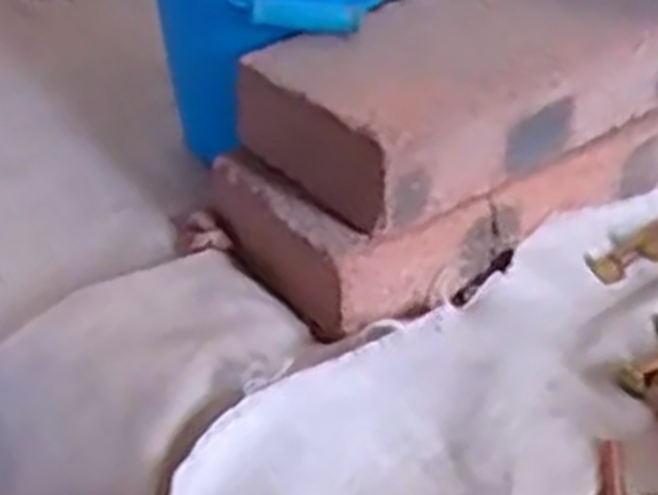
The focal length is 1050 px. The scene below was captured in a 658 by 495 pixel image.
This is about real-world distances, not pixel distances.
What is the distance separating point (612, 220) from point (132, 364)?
10.24 inches

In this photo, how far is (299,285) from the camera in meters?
0.490

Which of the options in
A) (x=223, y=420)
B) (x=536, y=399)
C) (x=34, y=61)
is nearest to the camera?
(x=223, y=420)

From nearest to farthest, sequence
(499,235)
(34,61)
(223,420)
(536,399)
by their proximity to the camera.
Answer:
(223,420), (536,399), (499,235), (34,61)

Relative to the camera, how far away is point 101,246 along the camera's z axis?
0.533 m

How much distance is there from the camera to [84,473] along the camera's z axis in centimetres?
42.1

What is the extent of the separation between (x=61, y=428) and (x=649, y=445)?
24.8cm

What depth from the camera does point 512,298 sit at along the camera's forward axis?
514 millimetres

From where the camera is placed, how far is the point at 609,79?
52.2 cm

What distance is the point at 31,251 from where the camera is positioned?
521 mm

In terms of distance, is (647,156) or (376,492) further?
(647,156)

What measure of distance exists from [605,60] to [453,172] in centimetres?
10.1

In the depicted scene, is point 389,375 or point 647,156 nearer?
point 389,375

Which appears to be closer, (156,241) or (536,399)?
(536,399)

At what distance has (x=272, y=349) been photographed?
17.93 inches

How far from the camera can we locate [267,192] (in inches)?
19.89

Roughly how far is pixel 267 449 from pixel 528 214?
18.5 centimetres

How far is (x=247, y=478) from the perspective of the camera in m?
0.418

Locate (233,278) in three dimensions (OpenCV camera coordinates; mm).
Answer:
(-46, 15, 505)

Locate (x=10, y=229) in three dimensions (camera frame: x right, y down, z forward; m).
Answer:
(-0.164, -0.009, 0.531)

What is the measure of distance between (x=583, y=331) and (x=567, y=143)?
9.2 cm

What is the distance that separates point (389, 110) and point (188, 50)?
0.149 m

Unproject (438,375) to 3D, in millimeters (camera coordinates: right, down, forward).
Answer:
(47, 55, 463)
